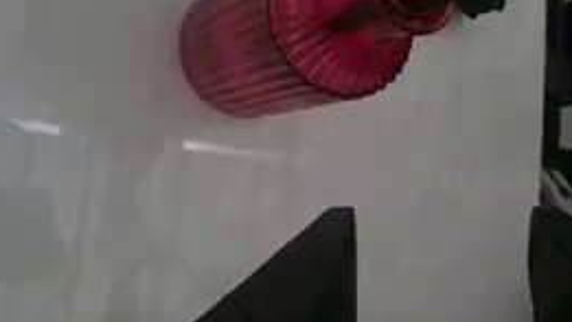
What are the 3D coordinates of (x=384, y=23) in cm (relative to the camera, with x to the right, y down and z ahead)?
(3.0, -4.1, 20.9)

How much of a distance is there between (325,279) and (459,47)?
32.0cm

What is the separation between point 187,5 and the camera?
0.307 metres

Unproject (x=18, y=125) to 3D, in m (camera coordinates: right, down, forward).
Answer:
(-0.098, -0.014, 0.278)

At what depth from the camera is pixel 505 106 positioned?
0.392 meters

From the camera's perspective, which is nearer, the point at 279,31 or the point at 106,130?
the point at 279,31

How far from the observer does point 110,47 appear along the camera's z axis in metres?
0.293

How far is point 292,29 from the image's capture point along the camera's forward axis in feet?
0.742

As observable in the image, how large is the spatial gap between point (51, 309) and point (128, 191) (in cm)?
5.2

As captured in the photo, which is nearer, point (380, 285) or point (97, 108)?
point (97, 108)

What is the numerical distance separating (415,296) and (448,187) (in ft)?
0.196

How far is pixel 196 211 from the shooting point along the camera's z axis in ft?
1.019

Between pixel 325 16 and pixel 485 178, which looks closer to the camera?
pixel 325 16

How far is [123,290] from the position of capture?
0.297 m

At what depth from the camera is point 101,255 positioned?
0.293m

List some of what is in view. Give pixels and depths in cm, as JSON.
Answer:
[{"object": "red ribbed vase", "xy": [299, 23], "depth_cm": 22.5}]

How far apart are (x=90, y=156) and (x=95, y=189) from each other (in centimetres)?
1.3

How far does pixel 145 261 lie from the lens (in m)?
0.301
